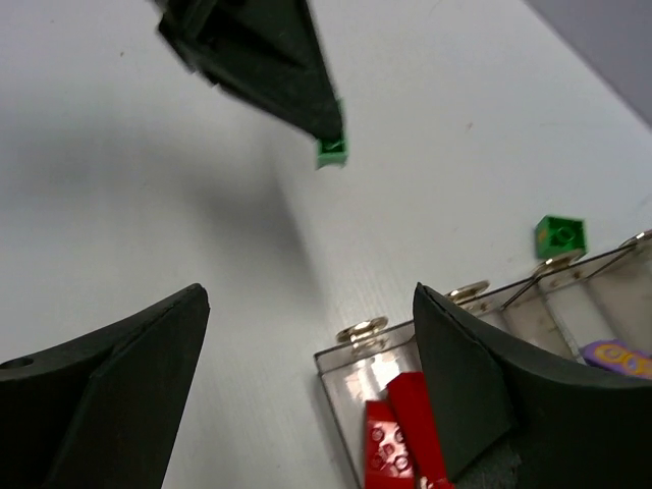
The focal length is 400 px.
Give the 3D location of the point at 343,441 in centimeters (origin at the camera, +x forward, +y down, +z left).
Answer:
(28.4, 13.7, -1.3)

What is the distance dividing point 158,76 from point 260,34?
12.71 inches

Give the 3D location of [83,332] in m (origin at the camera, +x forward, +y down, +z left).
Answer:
(0.323, 0.067, 0.199)

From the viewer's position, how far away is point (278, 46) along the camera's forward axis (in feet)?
0.627

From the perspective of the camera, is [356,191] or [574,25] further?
[574,25]

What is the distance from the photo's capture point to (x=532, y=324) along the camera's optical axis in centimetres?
31.8

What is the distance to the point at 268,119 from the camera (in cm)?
42.0

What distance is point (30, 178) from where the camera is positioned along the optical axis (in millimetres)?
392

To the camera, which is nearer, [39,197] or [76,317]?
[76,317]

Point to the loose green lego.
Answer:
(559,236)

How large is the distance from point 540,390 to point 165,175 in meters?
0.392

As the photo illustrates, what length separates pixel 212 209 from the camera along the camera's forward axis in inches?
14.65

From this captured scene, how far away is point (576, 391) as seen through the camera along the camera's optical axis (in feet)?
0.176

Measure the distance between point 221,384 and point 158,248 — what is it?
136 millimetres

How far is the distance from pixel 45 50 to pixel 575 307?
63.2 centimetres

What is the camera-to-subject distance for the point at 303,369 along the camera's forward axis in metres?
0.307

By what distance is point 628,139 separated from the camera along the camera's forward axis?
15.75 inches

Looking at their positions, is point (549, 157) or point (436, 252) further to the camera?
point (549, 157)
